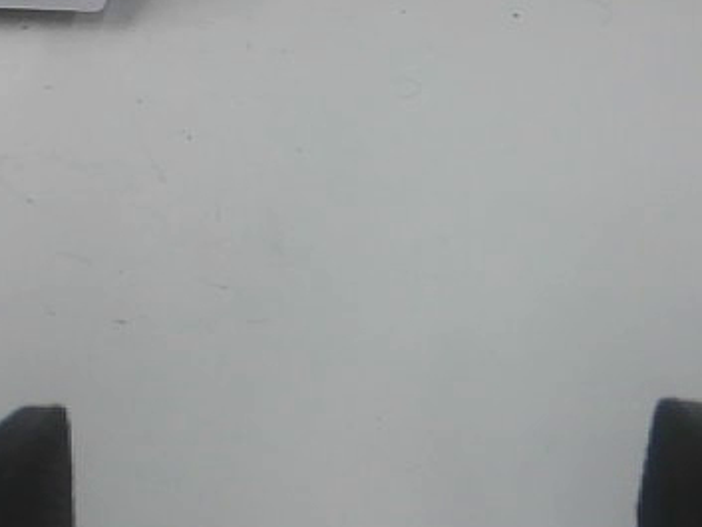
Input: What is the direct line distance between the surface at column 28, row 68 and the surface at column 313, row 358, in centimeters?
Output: About 22.7 centimeters, straight-line.
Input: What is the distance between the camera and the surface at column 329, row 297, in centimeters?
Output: I'd say 41.4 centimeters.
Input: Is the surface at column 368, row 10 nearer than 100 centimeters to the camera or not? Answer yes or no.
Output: yes
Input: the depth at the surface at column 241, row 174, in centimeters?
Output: Maybe 45.7 centimeters.
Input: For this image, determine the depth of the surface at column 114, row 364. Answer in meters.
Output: About 0.393 meters.
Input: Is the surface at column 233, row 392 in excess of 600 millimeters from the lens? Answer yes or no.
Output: no
